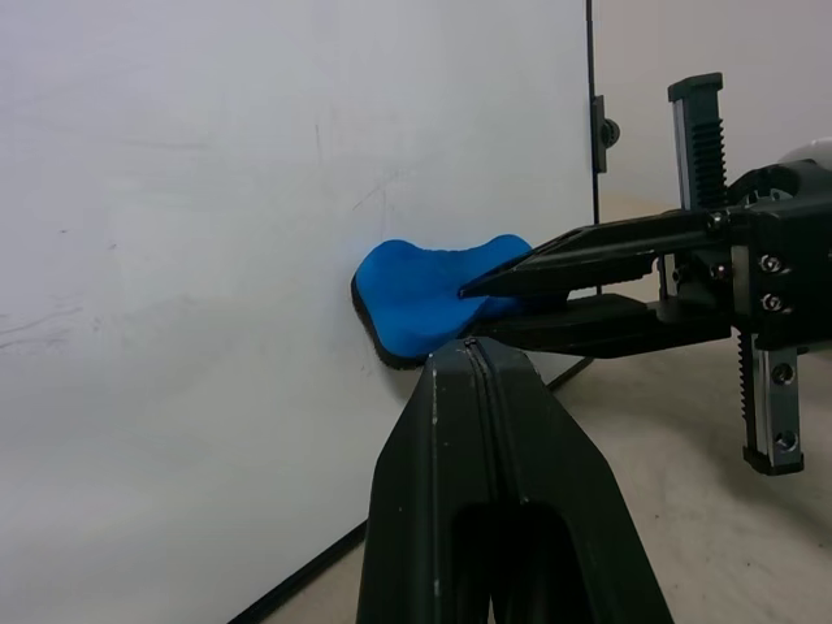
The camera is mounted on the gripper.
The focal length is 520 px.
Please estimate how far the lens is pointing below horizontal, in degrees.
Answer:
27 deg
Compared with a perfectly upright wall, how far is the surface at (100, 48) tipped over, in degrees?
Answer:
15 deg
